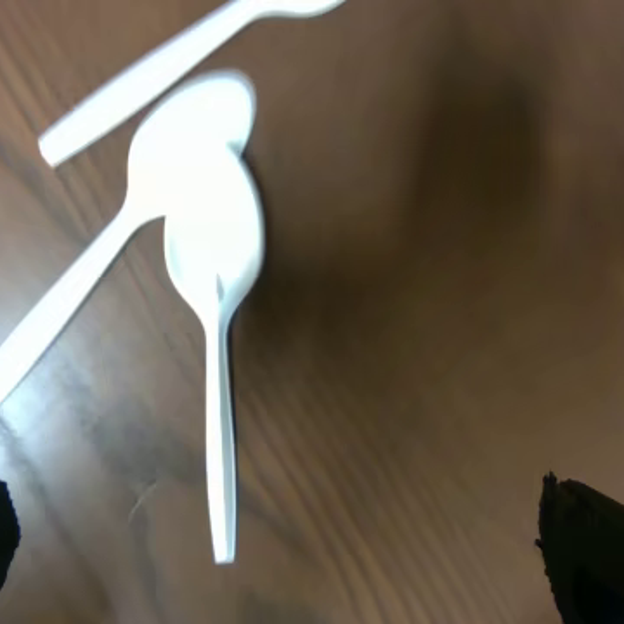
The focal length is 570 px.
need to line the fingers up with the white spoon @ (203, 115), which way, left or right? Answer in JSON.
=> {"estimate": "left"}
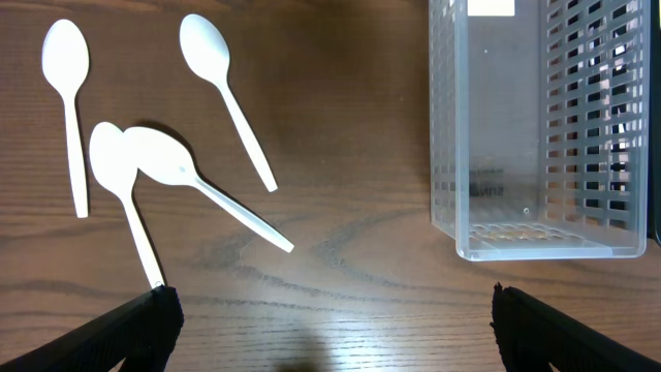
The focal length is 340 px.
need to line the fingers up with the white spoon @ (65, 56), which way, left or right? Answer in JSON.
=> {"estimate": "left"}
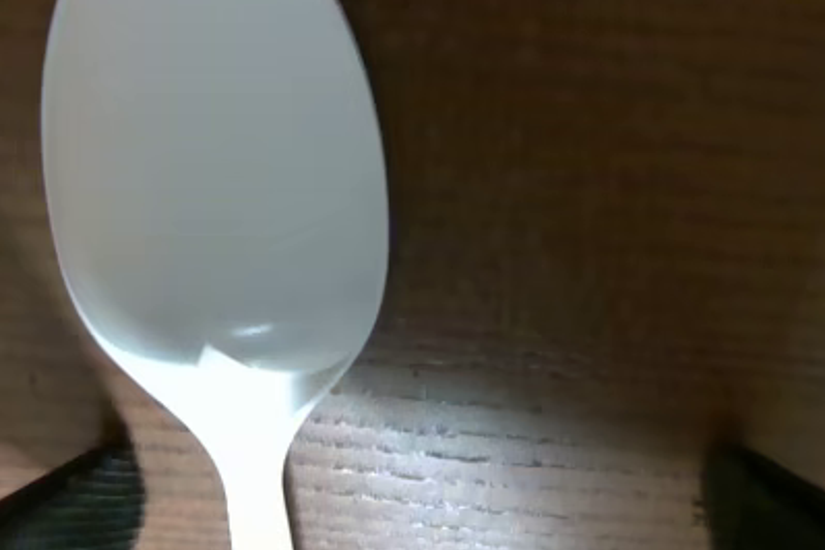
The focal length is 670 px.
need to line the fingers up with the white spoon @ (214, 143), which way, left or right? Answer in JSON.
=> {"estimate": "left"}
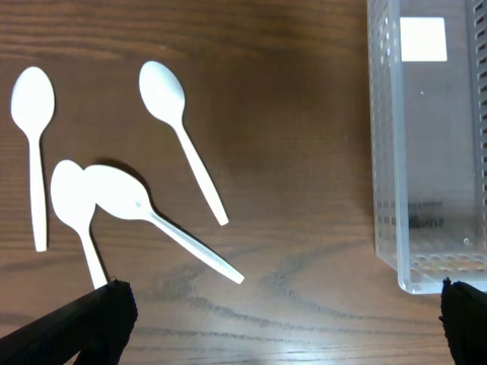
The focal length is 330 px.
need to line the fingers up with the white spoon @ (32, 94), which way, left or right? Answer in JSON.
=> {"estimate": "left"}
